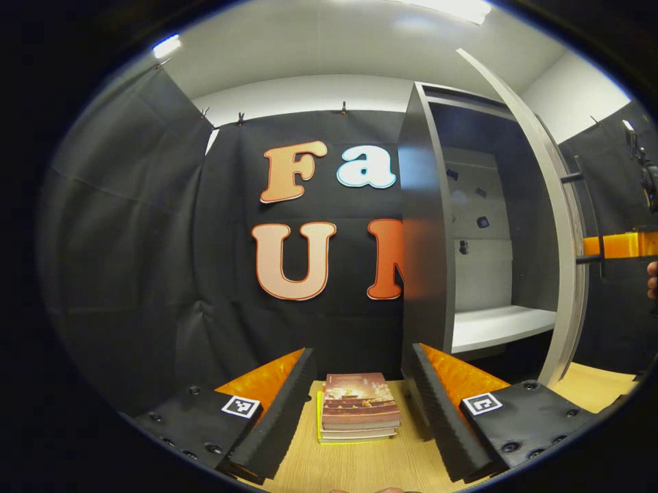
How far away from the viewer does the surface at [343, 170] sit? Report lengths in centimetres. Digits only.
77.8
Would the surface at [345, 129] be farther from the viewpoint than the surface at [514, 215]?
Yes.
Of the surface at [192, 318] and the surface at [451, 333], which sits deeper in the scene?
surface at [192, 318]
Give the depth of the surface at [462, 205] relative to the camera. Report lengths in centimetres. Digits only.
55.6
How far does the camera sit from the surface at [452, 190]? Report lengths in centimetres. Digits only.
56.7
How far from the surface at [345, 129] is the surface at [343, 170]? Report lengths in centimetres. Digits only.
25.6
